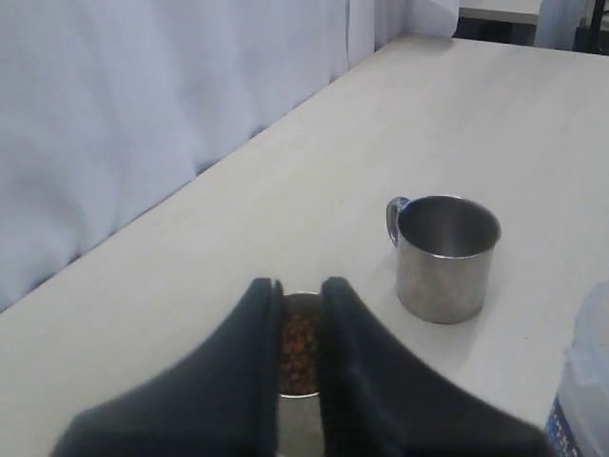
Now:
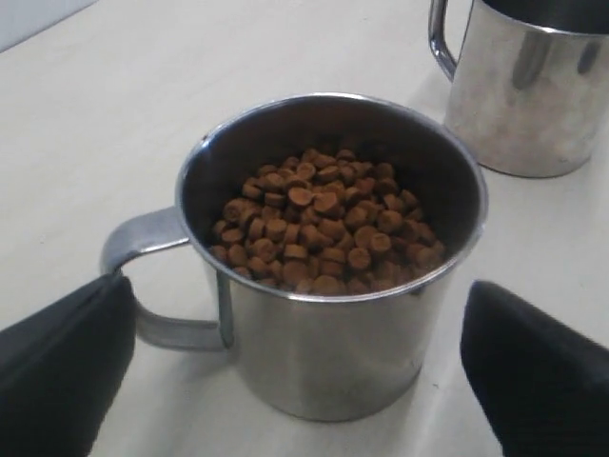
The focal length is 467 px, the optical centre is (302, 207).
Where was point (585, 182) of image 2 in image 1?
[471, 328]
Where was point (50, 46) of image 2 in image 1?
[166, 212]
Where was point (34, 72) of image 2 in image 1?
[157, 232]
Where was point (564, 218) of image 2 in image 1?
[451, 350]
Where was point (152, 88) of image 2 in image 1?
[226, 246]
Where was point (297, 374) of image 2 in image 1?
[282, 422]
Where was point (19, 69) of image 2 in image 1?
[148, 229]
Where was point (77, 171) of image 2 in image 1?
[182, 303]
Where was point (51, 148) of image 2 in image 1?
[168, 286]
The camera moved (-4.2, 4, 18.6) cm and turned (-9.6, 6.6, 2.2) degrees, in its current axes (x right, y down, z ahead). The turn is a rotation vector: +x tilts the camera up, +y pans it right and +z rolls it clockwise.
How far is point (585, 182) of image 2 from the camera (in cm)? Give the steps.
In image 1: (471, 328)
Lens distortion: small
With the camera's turn undone = (471, 328) rotated by (9.6, -6.6, -2.2) degrees = (411, 239)
Shift in x = 411 - 585 = -174 px
Pixels from centre = 411 - 302 = 109 px
Depth = (focal length * move right - pixels from centre * move ahead) / shift = (467 * (-4.2) - 109 * 18.6) / (-174) = (-1961.4 - 2027.4) / (-174) = -3988.8 / (-174) = 22.9 cm
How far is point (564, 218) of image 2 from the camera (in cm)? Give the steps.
In image 1: (451, 350)
Lens distortion: small
With the camera's turn undone = (451, 350) rotated by (9.6, -6.6, -2.2) degrees = (393, 261)
Shift in x = 393 - 564 = -171 px
Pixels from centre = 393 - 302 = 91 px
Depth = (focal length * move right - pixels from centre * move ahead) / shift = (467 * (-4.2) - 91 * 18.6) / (-171) = (-1961.4 - 1692.6) / (-171) = -3654 / (-171) = 21.4 cm
